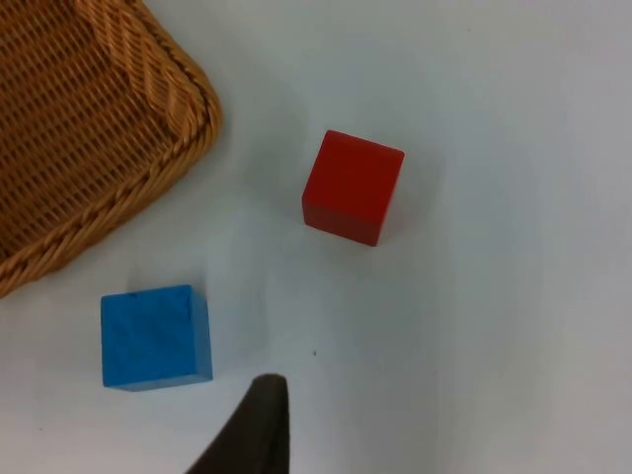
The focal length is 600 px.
[request] At what distance from the camera does the basket at [89, 118] appear? Measure in centimeters.
[reply] 40.7 centimeters
[request] What distance separates the spot at [193, 316] from the camera? Measure in centimeters.
[reply] 33.4 centimeters
[request] Check whether the distance from the camera to the spot at [461, 133] exceeds 50 centimeters. True or false?
[reply] false
[request] how far is the basket at [89, 118] from the spot at [477, 113] in real life
Measure in centimeters.
[reply] 26.5 centimeters
[request] Looking at this photo, what's the depth of the spot at [356, 97]? Measure in centimeters.
[reply] 42.6 centimeters
